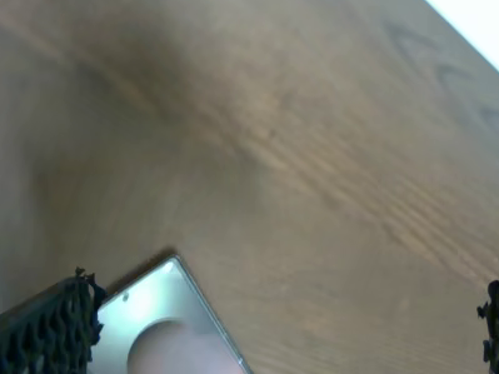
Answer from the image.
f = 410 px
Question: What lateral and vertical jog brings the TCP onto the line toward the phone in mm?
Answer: Left: 88 mm / down: 155 mm

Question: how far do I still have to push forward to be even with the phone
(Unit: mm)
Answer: 114 mm

